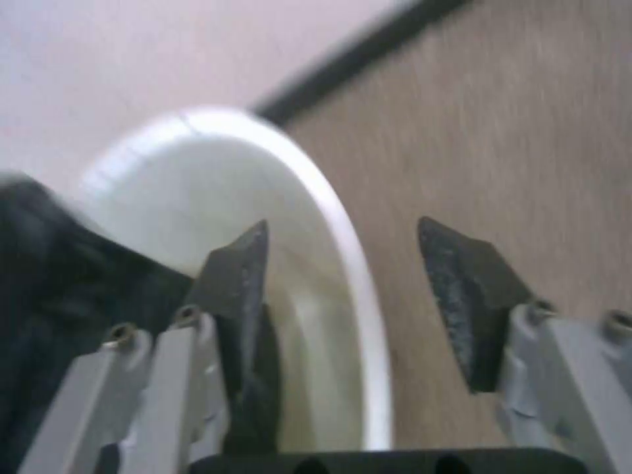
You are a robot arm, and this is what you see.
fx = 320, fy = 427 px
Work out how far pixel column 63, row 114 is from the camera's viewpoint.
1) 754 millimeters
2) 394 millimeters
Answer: 2)
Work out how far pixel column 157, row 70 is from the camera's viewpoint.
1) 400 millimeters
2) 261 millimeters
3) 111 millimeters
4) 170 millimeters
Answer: 1)
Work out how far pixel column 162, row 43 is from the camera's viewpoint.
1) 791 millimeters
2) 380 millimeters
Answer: 2)
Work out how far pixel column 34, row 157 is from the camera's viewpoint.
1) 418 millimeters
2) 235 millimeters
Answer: 1)
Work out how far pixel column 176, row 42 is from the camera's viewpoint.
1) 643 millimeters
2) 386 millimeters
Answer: 2)
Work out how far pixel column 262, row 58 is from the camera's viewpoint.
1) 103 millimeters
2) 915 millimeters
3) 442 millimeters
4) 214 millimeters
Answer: 3)
